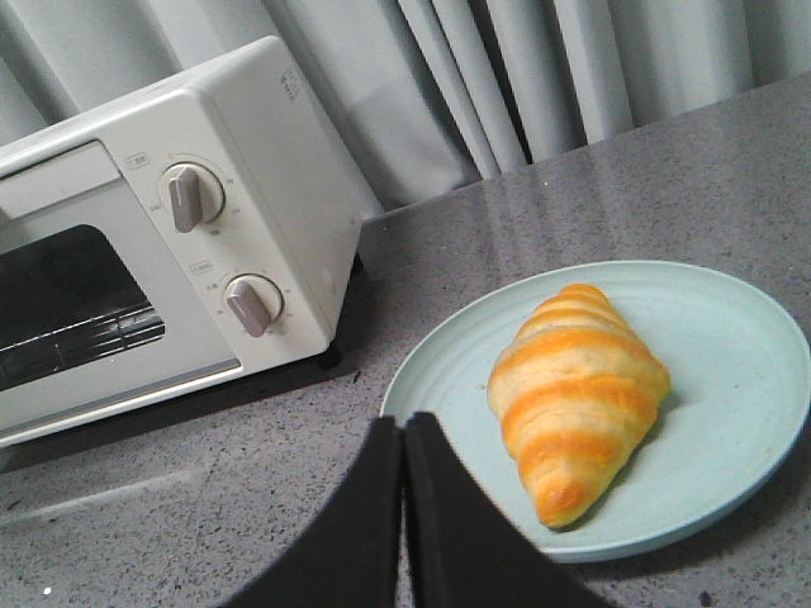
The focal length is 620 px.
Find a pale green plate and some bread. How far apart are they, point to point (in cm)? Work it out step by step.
Pale green plate: at (733, 348), depth: about 30.2 cm
Bread: at (578, 386), depth: about 26.7 cm
Gap across the image: about 8.5 cm
Depth gap = 30.2 - 26.7 = 3.5 cm
Distance = sqrt(gap across the image^2 + depth gap^2) = sqrt(8.5^2 + 3.5^2) = 9.2 cm
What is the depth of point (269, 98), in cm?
42.8
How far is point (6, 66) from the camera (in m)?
0.657
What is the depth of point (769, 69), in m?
0.600
